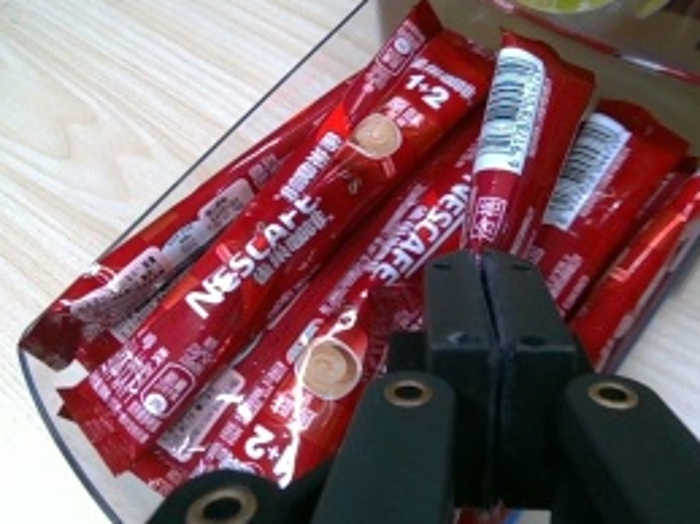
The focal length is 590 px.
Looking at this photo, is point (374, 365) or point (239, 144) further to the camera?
point (239, 144)

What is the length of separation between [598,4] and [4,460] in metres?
0.224

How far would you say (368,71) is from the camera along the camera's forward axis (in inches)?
6.84

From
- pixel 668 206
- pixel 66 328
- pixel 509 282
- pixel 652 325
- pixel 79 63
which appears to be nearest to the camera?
pixel 509 282

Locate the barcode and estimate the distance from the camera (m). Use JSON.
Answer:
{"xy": [514, 103], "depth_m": 0.125}

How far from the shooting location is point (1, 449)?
20.9cm

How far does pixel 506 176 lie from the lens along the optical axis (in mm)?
119

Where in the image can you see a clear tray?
(28, 368)

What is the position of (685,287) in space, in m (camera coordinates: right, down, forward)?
(0.123, 0.010, 0.203)

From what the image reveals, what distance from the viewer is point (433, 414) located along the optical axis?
2.59 inches

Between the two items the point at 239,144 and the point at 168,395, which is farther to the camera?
the point at 239,144

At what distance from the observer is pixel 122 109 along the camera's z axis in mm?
292

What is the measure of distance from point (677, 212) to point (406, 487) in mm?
106

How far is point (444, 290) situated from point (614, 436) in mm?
37

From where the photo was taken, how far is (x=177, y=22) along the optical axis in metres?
0.323

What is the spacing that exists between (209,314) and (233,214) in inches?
1.36

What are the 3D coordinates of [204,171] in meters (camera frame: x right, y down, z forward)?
(-0.062, -0.039, 0.262)

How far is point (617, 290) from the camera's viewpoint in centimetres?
12.5

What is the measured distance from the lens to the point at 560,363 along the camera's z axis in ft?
0.239
